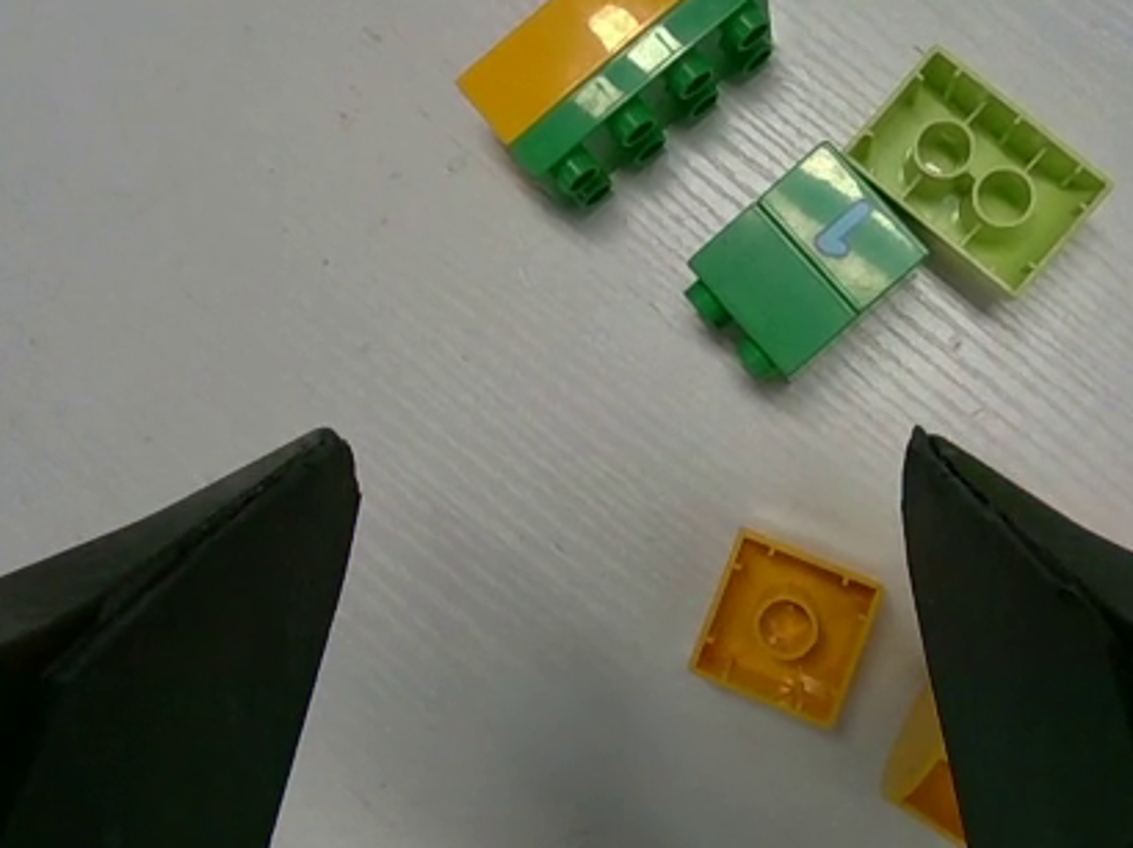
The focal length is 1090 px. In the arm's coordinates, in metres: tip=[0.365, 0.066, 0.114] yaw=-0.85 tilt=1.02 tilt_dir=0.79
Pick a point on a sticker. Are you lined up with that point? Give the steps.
Sticker: at (846, 227)
Going straight down, the gripper lands at: (692, 468)
Error right in the picture: about 0.034 m
Error up in the picture: about 0.048 m
Picture right, in the arm's axes = (cos(yaw), sin(yaw)) = (cos(-0.85), sin(-0.85)) = (0.660, -0.751)
Picture up, in the arm's axes = (-sin(yaw), cos(yaw)) = (0.751, 0.660)
Move = error right * picture right + error up * picture up = 0.034 * (0.660, -0.751) + 0.048 * (0.751, 0.660) = (0.058, 0.006) m
Target = tip + move = (0.365, 0.066) + (0.058, 0.006) = (0.423, 0.072) m
Length of the move = sqrt(0.058^2 + 0.006^2) = 0.058 m
Lined up (within 0.02 m)? 0.058 >= 0.02, so no
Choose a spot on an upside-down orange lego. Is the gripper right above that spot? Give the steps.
Upside-down orange lego: at (788, 628)
Going straight down, the gripper lands at: (692, 468)
Error right in the picture: about 0.022 m
Error up in the picture: about -0.034 m
Picture right, in the arm's axes = (cos(yaw), sin(yaw)) = (cos(-0.85), sin(-0.85)) = (0.660, -0.751)
Picture up, in the arm's axes = (-sin(yaw), cos(yaw)) = (0.751, 0.660)
Move = error right * picture right + error up * picture up = 0.022 * (0.660, -0.751) + (-0.034) * (0.751, 0.660) = (-0.011, -0.039) m
Target = tip + move = (0.365, 0.066) + (-0.011, -0.039) = (0.354, 0.027) m
Length of the move = sqrt((-0.011)^2 + (-0.039)^2) = 0.041 m
Lined up (within 0.02 m)? 0.041 >= 0.02, so no
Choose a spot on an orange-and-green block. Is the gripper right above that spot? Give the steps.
Orange-and-green block: at (617, 48)
Going straight down, the gripper lands at: (692, 468)
Error right in the picture: about -0.013 m
Error up in the picture: about 0.088 m
Picture right, in the arm's axes = (cos(yaw), sin(yaw)) = (cos(-0.85), sin(-0.85)) = (0.660, -0.751)
Picture up, in the arm's axes = (-sin(yaw), cos(yaw)) = (0.751, 0.660)
Move = error right * picture right + error up * picture up = -0.013 * (0.660, -0.751) + 0.088 * (0.751, 0.660) = (0.058, 0.068) m
Target = tip + move = (0.365, 0.066) + (0.058, 0.068) = (0.423, 0.134) m
Length of the move = sqrt(0.058^2 + 0.068^2) = 0.089 m
Lined up (within 0.02 m)? 0.089 >= 0.02, so no
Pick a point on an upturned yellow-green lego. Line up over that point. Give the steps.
Upturned yellow-green lego: at (982, 175)
Going straight down, the gripper lands at: (692, 468)
Error right in the picture: about 0.063 m
Error up in the picture: about 0.061 m
Picture right, in the arm's axes = (cos(yaw), sin(yaw)) = (cos(-0.85), sin(-0.85)) = (0.660, -0.751)
Picture up, in the arm's axes = (-sin(yaw), cos(yaw)) = (0.751, 0.660)
Move = error right * picture right + error up * picture up = 0.063 * (0.660, -0.751) + 0.061 * (0.751, 0.660) = (0.087, -0.007) m
Target = tip + move = (0.365, 0.066) + (0.087, -0.007) = (0.452, 0.059) m
Length of the move = sqrt(0.087^2 + (-0.007)^2) = 0.087 m
Lined up already (within 0.02 m)? 0.087 >= 0.02, so no
